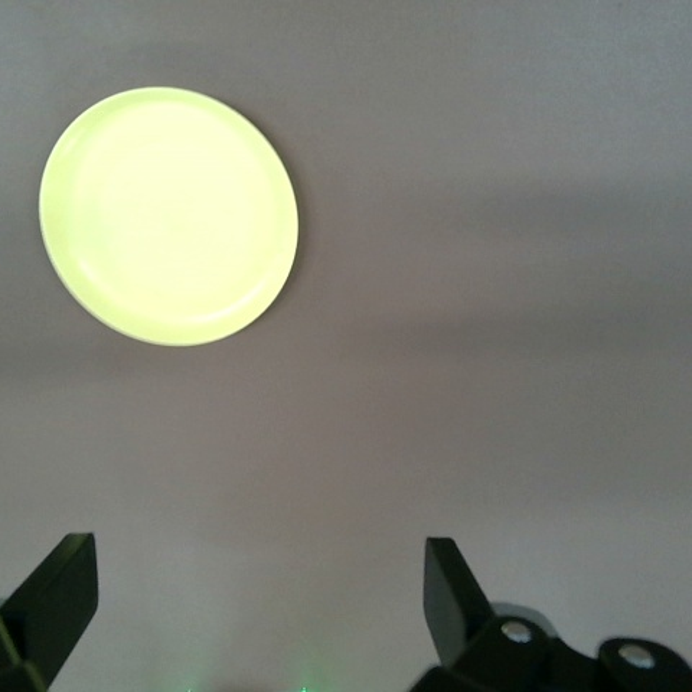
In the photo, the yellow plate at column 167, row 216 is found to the left of the gripper.
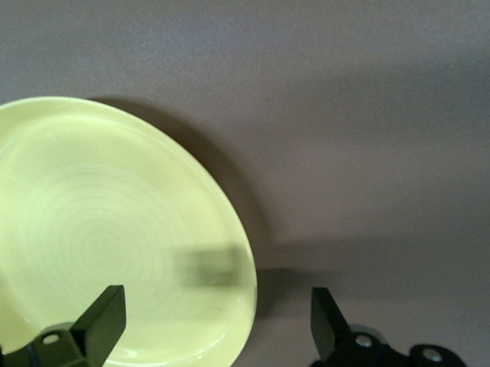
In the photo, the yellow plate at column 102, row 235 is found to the left of the gripper.
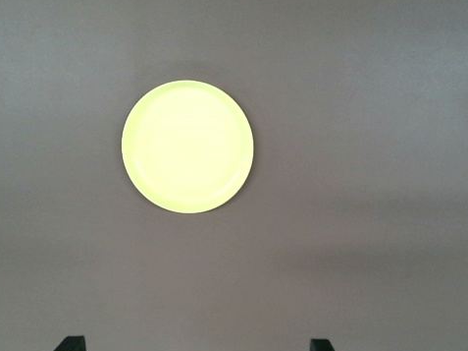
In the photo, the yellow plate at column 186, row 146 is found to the left of the gripper.
